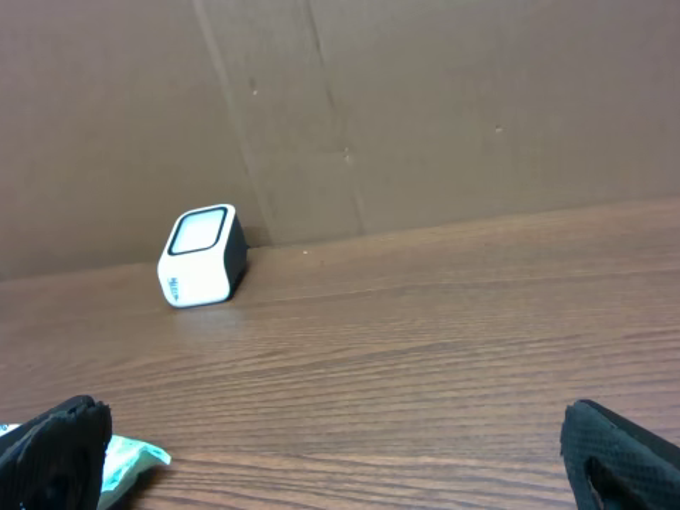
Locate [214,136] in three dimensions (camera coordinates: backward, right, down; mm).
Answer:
(-648, -176, -167)

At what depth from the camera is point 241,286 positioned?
599mm

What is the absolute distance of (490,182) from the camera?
583 mm

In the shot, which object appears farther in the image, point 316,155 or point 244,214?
point 244,214

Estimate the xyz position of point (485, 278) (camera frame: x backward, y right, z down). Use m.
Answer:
(-0.475, 0.151, 0.024)

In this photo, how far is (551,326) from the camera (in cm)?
38.4

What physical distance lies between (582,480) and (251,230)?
2.139 ft

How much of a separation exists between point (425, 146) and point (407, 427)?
0.371 metres

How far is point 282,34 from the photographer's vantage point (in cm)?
55.9

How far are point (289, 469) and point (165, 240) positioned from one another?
54.2cm

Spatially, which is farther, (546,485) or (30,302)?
(30,302)

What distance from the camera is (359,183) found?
0.627m

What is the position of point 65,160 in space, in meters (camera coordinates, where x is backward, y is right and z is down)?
(-0.740, -0.442, -0.152)

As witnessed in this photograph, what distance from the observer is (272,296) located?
1.816 feet

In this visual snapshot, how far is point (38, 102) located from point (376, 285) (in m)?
0.596

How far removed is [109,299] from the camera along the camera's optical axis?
2.190ft

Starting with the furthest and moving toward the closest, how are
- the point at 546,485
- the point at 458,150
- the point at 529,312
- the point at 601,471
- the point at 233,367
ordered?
the point at 458,150 → the point at 233,367 → the point at 529,312 → the point at 546,485 → the point at 601,471

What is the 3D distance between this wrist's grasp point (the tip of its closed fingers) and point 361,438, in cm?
25.3

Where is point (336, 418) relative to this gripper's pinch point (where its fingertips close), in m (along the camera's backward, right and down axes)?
(-0.256, -0.003, 0.090)

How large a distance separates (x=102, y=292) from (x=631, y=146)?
741mm

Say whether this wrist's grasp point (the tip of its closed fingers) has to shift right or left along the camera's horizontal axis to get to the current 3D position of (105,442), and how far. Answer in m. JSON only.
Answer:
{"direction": "left", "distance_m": 0.049}

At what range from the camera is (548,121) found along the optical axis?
20.99 inches

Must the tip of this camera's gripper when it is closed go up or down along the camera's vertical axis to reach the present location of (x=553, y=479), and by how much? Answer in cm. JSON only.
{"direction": "down", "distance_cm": 9.6}

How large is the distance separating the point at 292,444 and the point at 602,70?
1.626 feet

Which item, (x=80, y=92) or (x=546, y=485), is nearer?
(x=546, y=485)

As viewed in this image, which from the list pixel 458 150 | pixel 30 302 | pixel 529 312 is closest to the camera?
pixel 529 312

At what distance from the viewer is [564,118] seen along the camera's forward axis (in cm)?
52.8
